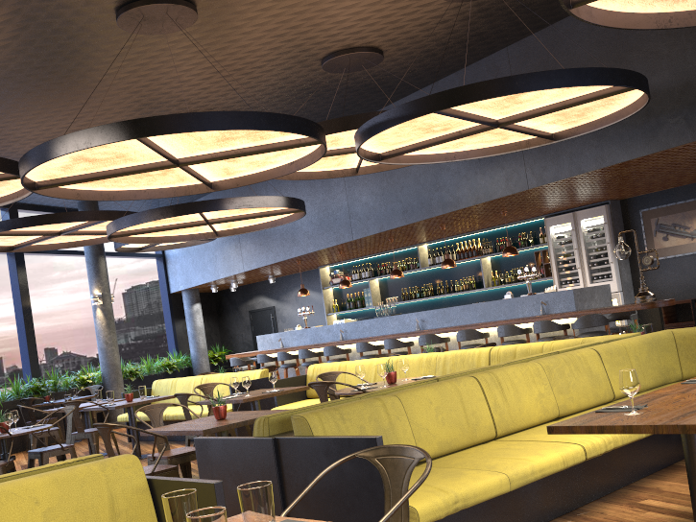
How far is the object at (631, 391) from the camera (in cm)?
393.9
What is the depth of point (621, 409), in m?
4.101
